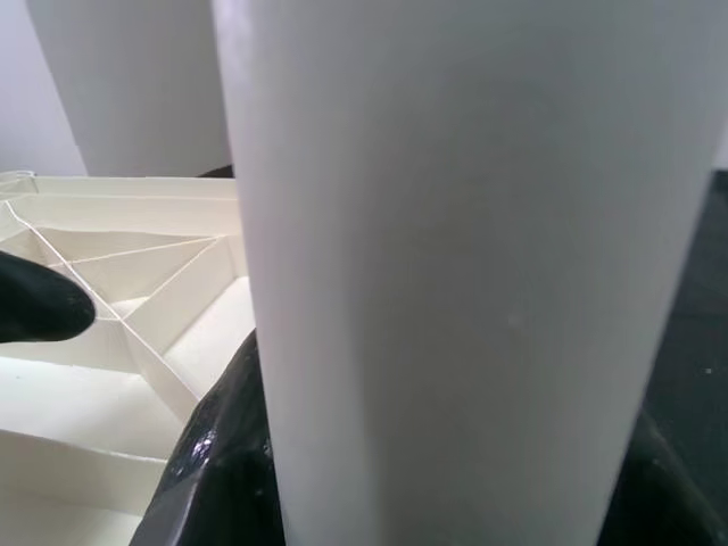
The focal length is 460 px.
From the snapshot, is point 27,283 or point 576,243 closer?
point 576,243

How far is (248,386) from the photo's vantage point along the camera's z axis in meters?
0.067

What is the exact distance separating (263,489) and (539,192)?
1.99 inches

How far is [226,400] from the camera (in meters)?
0.065

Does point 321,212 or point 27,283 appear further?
point 27,283

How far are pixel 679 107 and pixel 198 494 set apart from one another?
0.234 feet

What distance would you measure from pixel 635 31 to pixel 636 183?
0.016 metres

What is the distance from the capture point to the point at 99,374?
0.253 meters

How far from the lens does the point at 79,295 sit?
0.129m

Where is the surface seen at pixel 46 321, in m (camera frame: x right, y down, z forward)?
(-0.086, 0.015, 0.124)

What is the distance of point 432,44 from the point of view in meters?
0.042

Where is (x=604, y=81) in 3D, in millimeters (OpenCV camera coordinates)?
(23, -18, 44)

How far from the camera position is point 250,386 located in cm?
6.7

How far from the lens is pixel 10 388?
0.242 metres

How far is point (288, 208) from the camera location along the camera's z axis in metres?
0.052

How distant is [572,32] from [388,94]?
17mm

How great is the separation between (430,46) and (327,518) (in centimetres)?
5.6

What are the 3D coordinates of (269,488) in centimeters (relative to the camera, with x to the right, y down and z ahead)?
(-1.3, 3.0, 6.1)

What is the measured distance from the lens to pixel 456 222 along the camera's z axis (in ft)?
0.158
